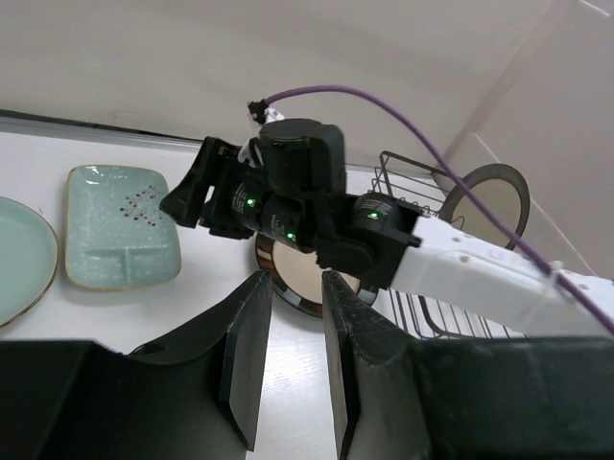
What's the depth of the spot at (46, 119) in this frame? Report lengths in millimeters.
593
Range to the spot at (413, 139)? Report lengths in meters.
0.928
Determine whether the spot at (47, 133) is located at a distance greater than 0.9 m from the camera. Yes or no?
no
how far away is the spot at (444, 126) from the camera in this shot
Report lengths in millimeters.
932
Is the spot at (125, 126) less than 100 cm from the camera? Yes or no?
yes
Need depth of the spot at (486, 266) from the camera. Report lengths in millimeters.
296
